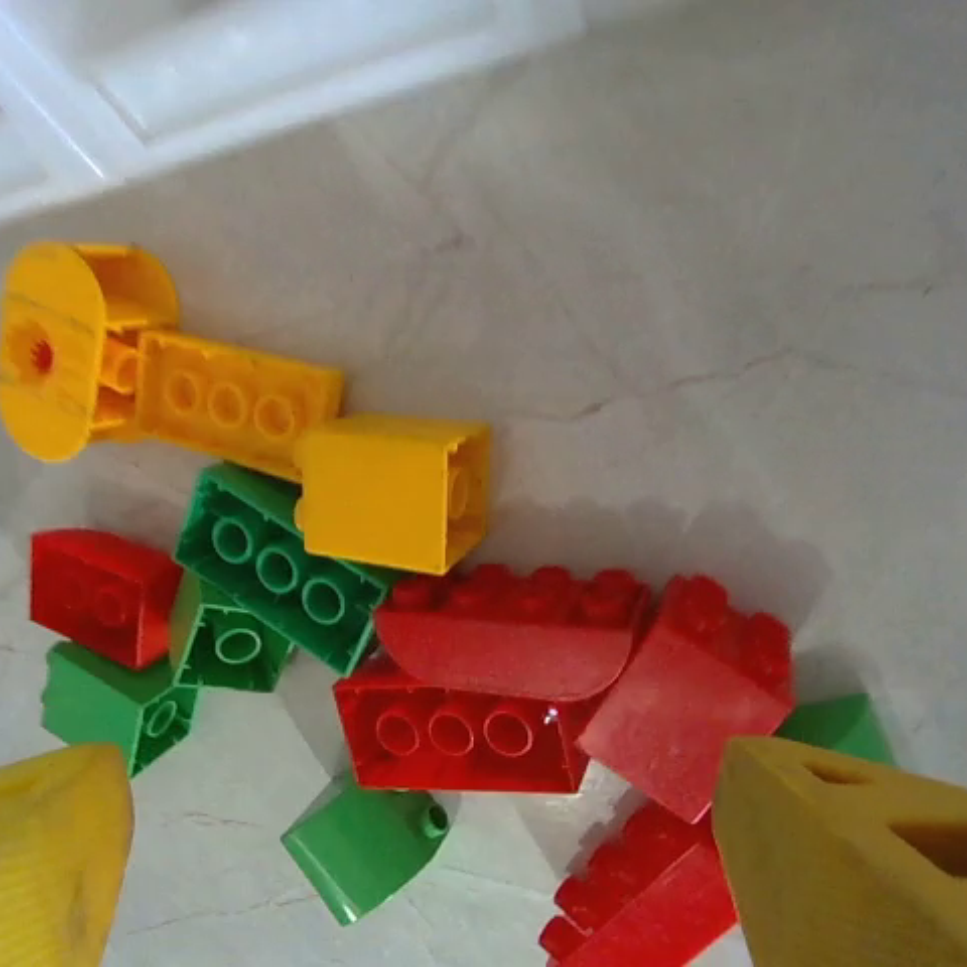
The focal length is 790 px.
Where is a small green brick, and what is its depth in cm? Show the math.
Location: (97, 700)
Edge pixels: (42, 696), (190, 727)
Size in the image = sqrt((190 - 42)**2 + (727 - 696)**2) = 151 px
Real size ~ 4.9 cm
Depth = focal length * real size / size in the image = 790 * 4.9 / 151 = 25.6 cm
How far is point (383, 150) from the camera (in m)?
0.202
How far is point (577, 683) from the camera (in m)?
0.179
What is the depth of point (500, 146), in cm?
19.0
